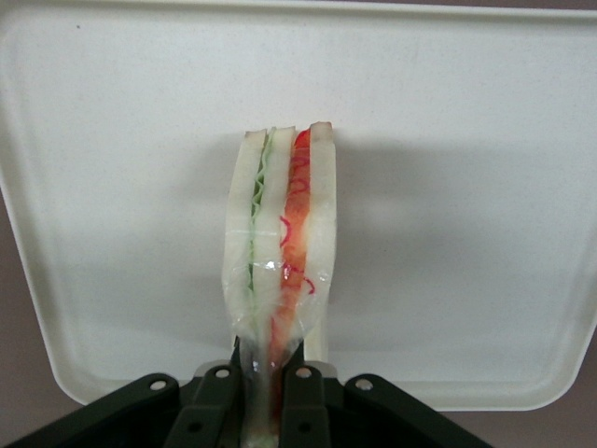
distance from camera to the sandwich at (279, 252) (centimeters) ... 15
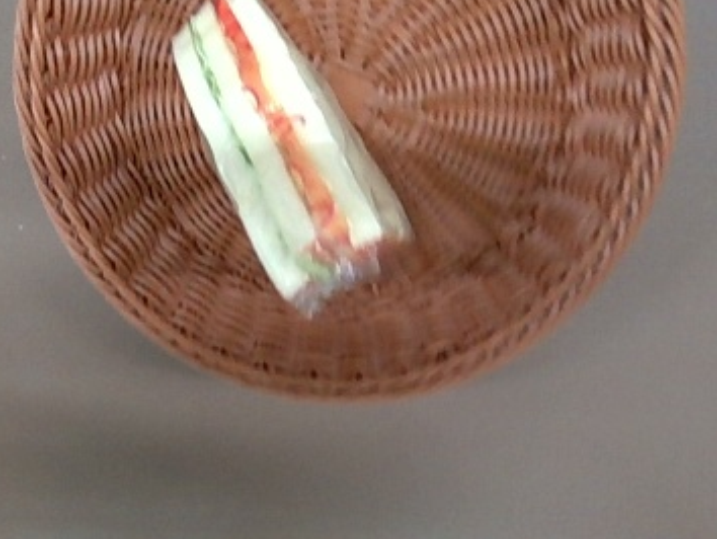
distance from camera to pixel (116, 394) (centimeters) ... 46
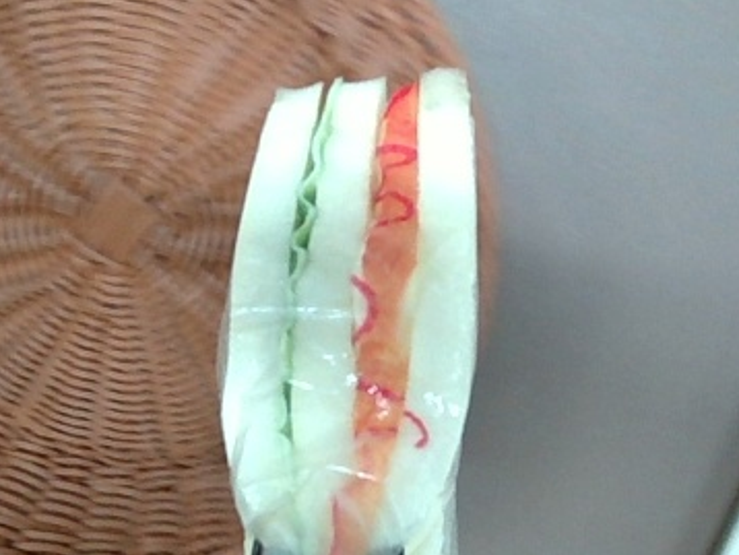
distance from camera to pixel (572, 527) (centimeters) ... 36
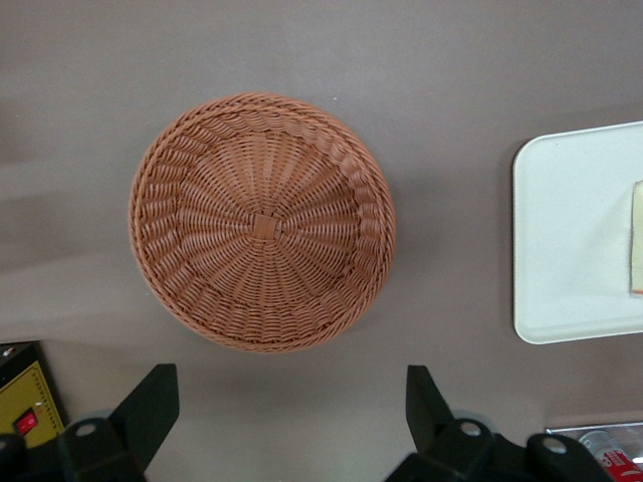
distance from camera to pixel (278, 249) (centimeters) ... 48
